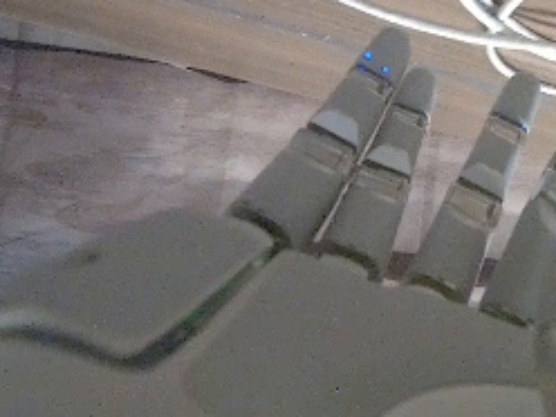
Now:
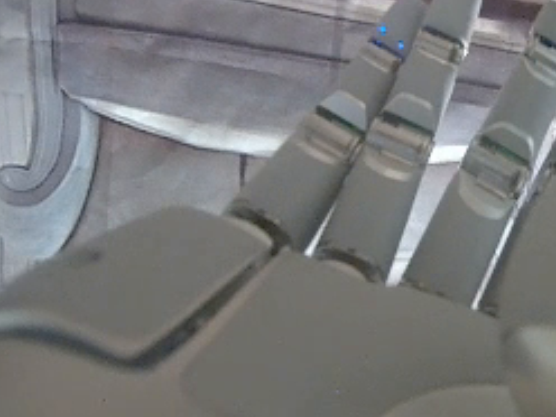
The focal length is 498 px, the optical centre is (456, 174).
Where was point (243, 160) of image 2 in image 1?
out of view
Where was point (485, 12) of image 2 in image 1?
out of view
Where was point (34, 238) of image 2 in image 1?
out of view
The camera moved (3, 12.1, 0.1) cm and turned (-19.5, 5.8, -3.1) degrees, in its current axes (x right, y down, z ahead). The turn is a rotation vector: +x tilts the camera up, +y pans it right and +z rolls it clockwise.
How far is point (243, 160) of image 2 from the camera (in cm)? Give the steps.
Same point in image 1: out of view, so can't triangulate
Estimated depth ≈ 61.3 cm
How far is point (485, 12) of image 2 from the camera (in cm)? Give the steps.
Same point in image 1: out of view, so can't triangulate
Estimated depth ≈ 68.3 cm
